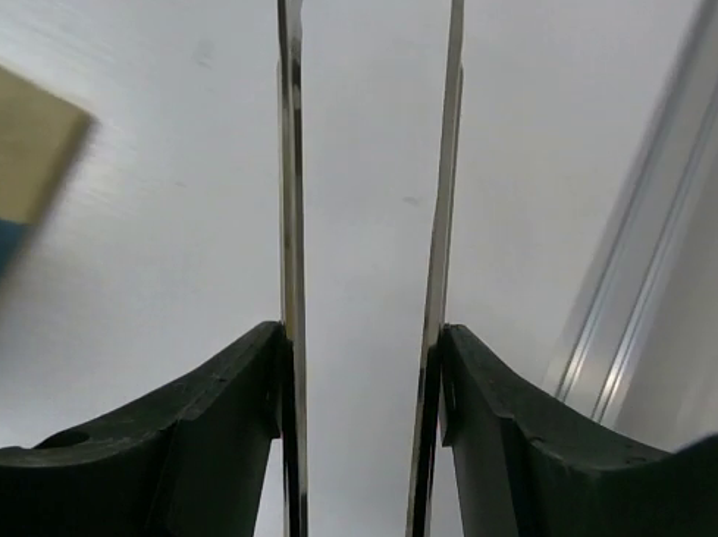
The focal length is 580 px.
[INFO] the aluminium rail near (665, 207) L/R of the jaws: right
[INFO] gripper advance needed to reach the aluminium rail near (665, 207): 17 centimeters
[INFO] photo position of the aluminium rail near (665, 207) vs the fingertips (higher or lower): higher
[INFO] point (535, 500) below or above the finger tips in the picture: below
